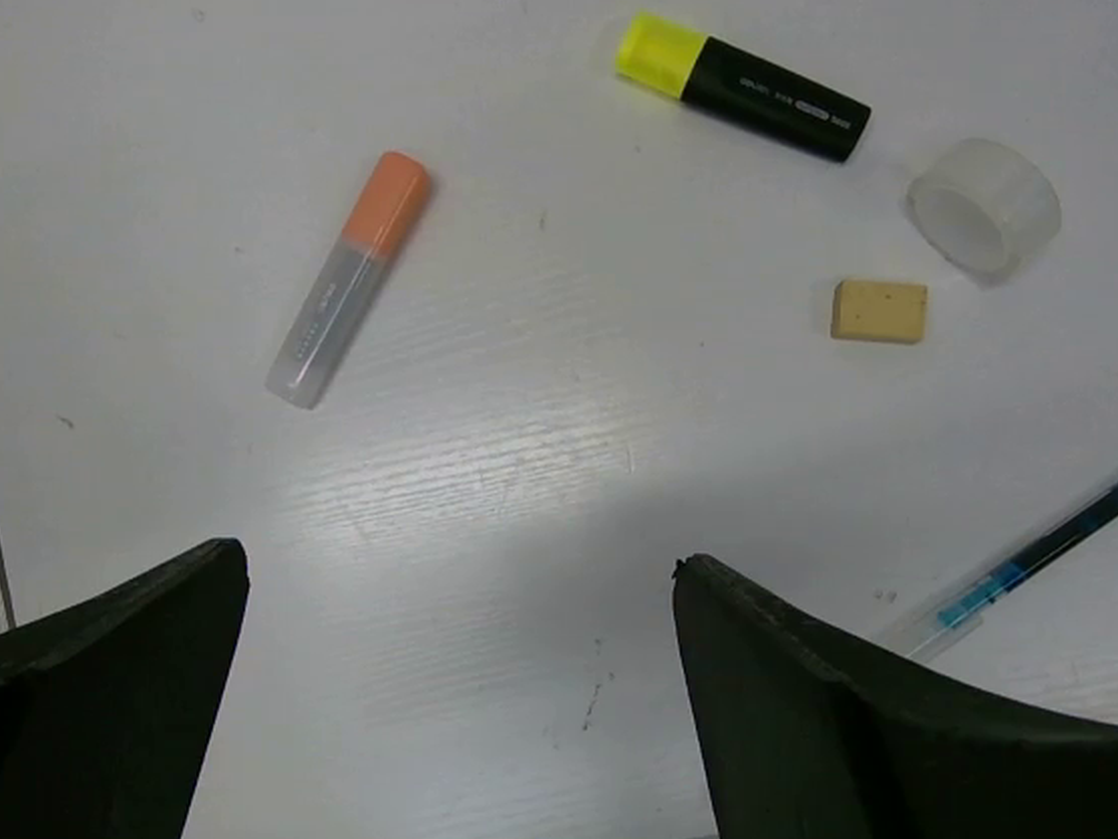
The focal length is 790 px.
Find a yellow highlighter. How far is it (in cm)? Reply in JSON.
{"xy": [742, 87], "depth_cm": 31.7}
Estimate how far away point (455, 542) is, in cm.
34.6
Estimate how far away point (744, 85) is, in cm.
31.7
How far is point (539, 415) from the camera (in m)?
0.342
